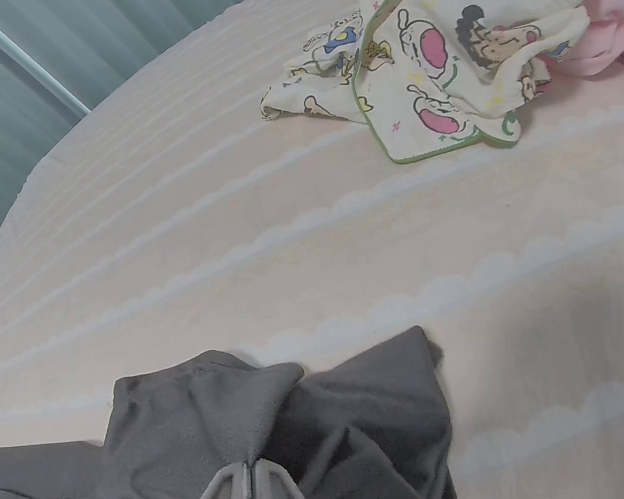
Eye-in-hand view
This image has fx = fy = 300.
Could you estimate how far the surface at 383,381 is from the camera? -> It's about 11.9 cm away.
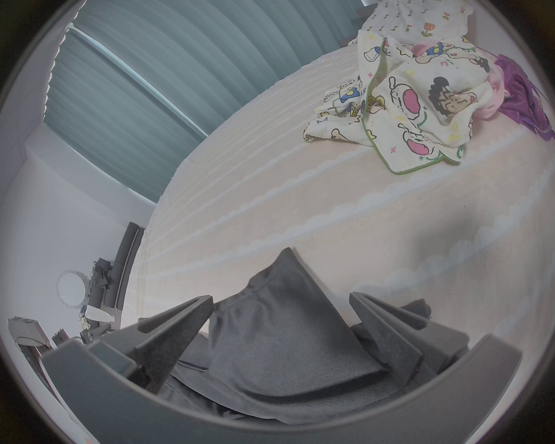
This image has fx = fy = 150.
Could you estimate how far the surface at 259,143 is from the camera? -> It's about 34.0 cm away.
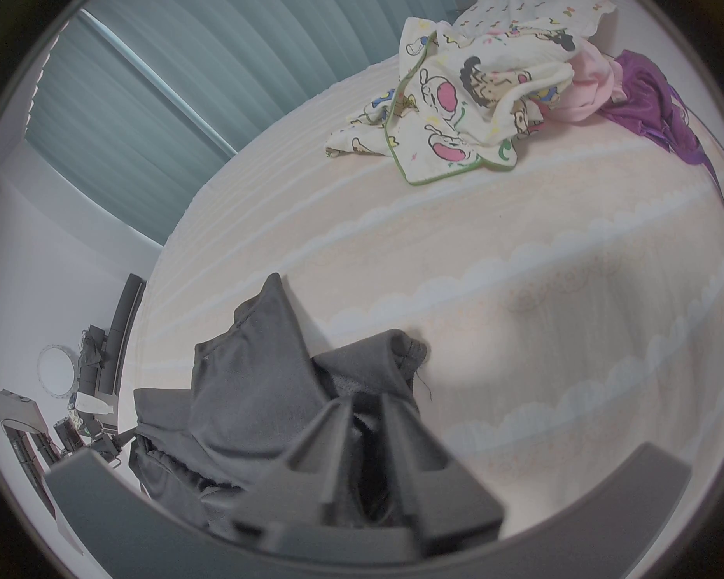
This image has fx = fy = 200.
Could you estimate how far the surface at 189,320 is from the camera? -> It's about 25.1 cm away.
